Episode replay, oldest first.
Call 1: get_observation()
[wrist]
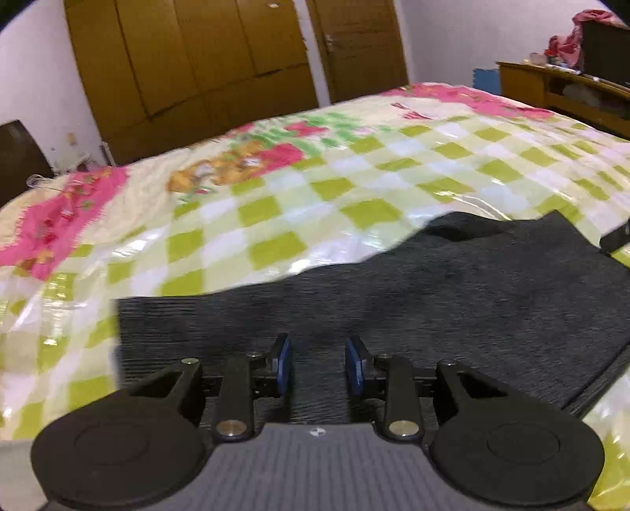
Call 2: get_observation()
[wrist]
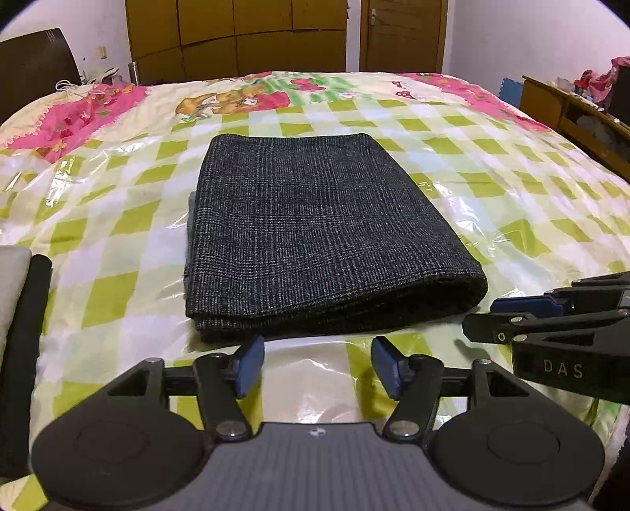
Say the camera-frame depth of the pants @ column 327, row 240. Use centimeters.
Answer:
Somewhere near 22.7 centimeters.
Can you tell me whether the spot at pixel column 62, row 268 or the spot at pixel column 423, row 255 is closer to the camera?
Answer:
The spot at pixel column 423, row 255 sits closer.
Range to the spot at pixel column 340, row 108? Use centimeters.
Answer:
Its depth is about 55.9 centimeters.
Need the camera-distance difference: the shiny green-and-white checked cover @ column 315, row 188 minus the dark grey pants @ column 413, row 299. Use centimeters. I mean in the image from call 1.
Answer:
Something like 25.9 centimeters.
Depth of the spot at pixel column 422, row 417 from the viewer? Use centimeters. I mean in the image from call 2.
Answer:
The spot at pixel column 422, row 417 sits about 6.5 centimeters away.
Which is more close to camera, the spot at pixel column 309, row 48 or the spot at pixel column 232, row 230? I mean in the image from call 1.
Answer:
It's the spot at pixel column 232, row 230.
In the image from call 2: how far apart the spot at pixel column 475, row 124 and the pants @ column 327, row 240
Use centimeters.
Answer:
Estimated: 52.0 centimeters.
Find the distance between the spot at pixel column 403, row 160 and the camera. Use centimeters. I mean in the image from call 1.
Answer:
Its depth is about 44.1 centimeters.
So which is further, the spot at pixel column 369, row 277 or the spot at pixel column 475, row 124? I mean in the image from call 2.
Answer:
The spot at pixel column 475, row 124.
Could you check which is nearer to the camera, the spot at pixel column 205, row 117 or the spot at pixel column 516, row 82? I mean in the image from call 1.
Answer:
The spot at pixel column 516, row 82, by the look of it.
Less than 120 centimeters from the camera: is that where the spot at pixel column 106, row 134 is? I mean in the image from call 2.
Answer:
yes
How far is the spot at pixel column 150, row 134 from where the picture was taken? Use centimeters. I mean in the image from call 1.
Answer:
176.4 centimeters or so.
